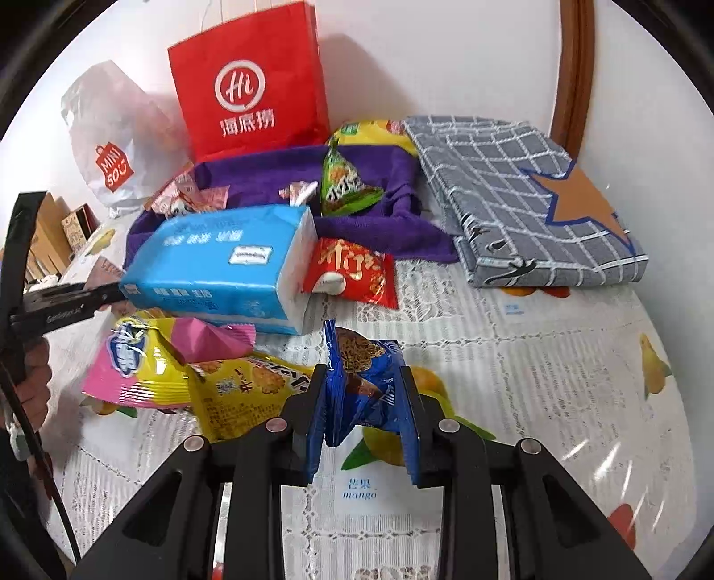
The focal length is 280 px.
range to point (x=460, y=142): 34 centimetres
farther item, point (x=382, y=168) vs point (x=313, y=268): point (x=382, y=168)
point (x=184, y=353) distance from viewpoint: 13 centimetres
point (x=366, y=91) depth from viewpoint: 39 centimetres
nearer of point (x=418, y=73) and point (x=564, y=366): point (x=564, y=366)
distance point (x=366, y=91) to point (x=460, y=142): 20 centimetres
